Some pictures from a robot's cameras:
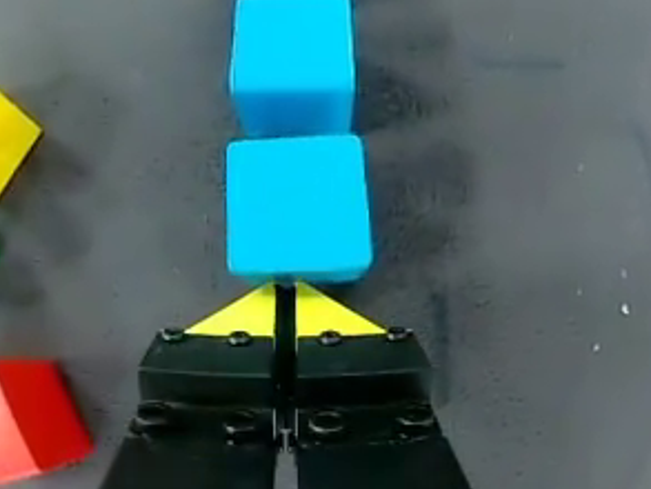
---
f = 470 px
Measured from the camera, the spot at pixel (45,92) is 13.4 centimeters away.
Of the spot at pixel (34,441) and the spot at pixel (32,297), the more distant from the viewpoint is the spot at pixel (32,297).
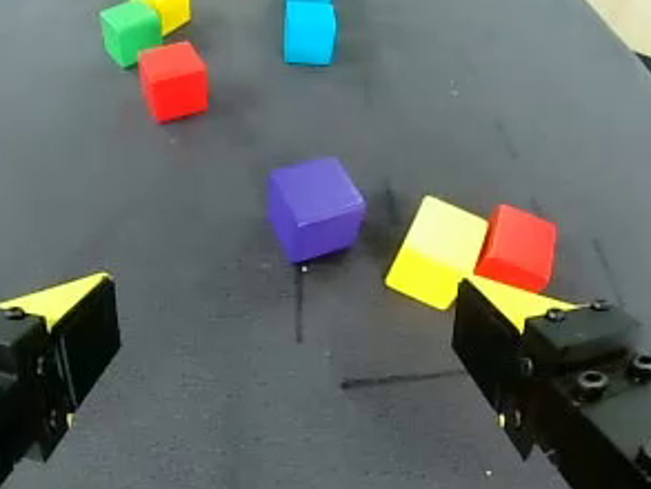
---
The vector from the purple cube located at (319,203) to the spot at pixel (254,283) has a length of 4.3 centimeters.
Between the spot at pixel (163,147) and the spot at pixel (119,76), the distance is 7.1 centimeters.
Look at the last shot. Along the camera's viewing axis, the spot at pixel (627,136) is 28.5 centimeters out.
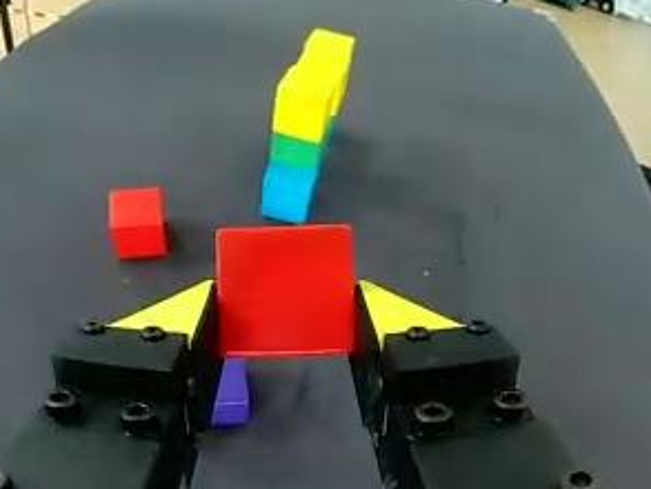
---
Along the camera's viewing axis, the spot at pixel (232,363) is 20.3 centimeters out.
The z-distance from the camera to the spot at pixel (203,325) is 9.5 centimeters.
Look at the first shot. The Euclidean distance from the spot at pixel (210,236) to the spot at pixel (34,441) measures 7.4 centimeters.
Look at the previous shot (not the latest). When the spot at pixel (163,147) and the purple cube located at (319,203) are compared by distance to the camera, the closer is the purple cube located at (319,203).
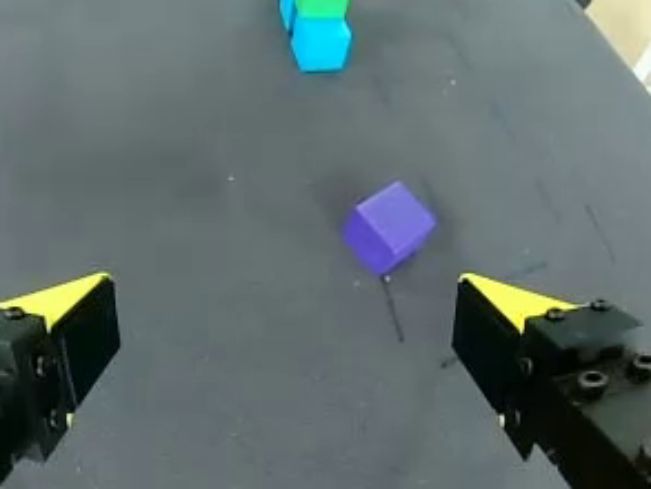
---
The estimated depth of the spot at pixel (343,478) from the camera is 19.0 centimeters.
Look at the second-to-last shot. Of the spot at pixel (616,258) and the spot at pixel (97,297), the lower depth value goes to the spot at pixel (97,297).
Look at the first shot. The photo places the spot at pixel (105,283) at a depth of 12.4 centimeters.
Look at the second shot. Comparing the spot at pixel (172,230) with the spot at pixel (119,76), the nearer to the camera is the spot at pixel (172,230).
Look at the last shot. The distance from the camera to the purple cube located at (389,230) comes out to 21.7 centimeters.
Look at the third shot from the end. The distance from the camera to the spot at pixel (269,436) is 15.9 centimeters.
